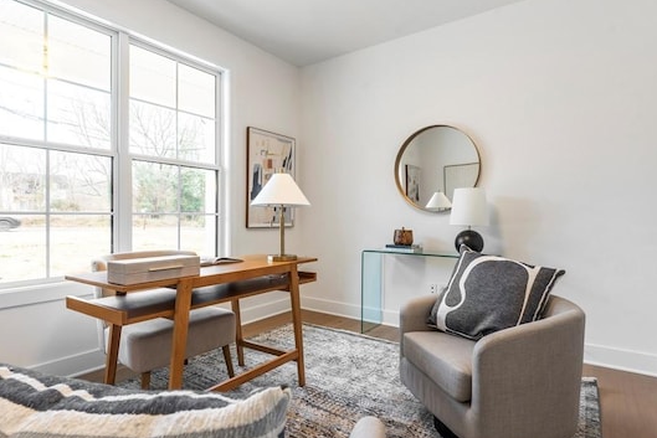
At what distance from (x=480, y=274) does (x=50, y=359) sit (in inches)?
104

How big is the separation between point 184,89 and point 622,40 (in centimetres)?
339

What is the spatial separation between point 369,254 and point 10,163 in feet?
9.20

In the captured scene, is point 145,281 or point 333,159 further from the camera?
point 333,159

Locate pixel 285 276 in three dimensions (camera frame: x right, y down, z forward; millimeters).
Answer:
(-274, 364, 2326)

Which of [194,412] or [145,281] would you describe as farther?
[145,281]

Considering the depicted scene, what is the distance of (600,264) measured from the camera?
102 inches

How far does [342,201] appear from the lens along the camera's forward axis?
3.93 meters

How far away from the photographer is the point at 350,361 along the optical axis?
102 inches

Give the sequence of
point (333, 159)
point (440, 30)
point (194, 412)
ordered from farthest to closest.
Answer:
point (333, 159), point (440, 30), point (194, 412)

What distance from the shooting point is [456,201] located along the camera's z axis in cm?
283

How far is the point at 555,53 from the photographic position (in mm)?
2755

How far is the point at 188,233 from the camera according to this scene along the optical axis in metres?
3.23

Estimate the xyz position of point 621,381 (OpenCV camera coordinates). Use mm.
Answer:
(1886, 1047, 2305)

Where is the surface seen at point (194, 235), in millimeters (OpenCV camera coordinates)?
(-1195, 146, 3291)

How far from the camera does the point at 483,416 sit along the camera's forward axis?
1.40 m

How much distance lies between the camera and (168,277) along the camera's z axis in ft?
5.16

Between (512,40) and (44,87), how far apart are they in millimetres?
3410

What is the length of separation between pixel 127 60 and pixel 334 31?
178cm

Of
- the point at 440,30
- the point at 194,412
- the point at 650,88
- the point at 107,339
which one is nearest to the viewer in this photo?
the point at 194,412

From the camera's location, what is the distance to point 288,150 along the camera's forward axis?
13.5 ft

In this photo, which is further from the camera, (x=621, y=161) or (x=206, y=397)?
(x=621, y=161)

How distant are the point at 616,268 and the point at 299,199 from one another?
2.28m
